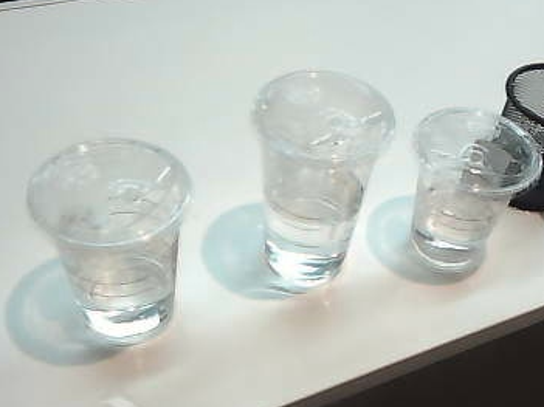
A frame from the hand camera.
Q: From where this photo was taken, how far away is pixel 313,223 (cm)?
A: I'd estimate 49.5 centimeters.
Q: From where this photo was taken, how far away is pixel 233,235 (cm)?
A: I'd estimate 58.5 centimeters.
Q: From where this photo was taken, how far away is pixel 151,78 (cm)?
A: I'd estimate 72.9 centimeters.
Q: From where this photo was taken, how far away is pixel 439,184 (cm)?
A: I'd estimate 51.1 centimeters.
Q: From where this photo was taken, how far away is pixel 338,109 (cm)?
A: I'd estimate 47.8 centimeters.
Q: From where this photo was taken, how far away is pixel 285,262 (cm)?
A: I'd estimate 53.5 centimeters.
